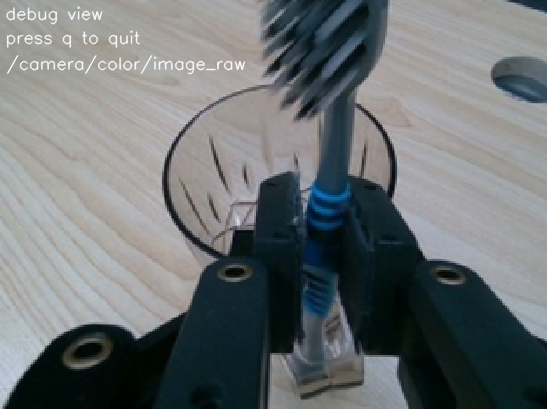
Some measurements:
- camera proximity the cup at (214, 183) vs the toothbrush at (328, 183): The toothbrush
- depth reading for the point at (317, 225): 0.10 metres
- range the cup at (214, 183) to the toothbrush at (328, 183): 0.09 metres
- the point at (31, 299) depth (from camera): 0.23 metres
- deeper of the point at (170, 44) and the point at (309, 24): The point at (170, 44)
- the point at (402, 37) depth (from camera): 0.33 metres
